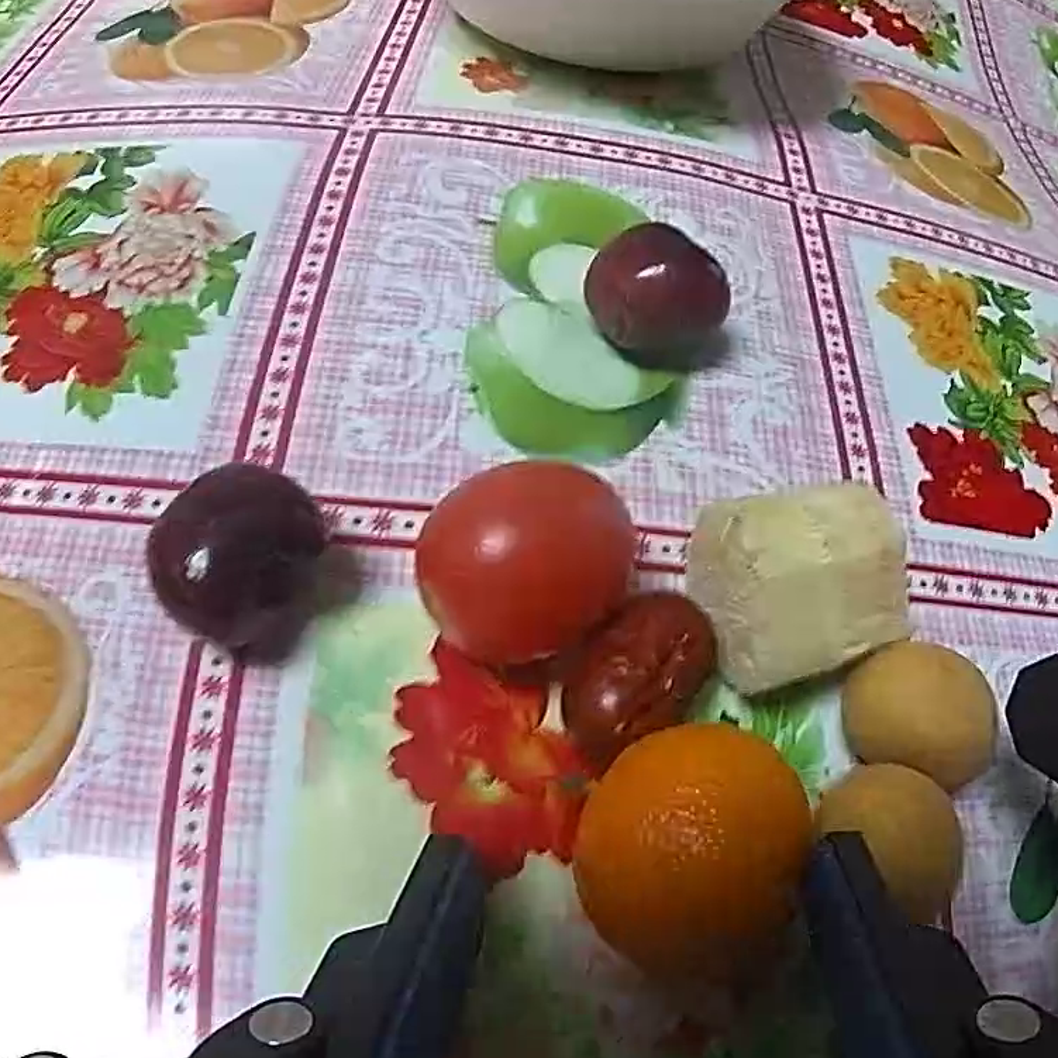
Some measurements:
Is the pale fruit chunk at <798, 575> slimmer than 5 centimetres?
Yes
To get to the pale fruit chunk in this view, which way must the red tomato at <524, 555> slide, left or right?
Right
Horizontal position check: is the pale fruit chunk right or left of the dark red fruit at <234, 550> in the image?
Right
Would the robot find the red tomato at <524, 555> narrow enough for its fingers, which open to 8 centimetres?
Yes
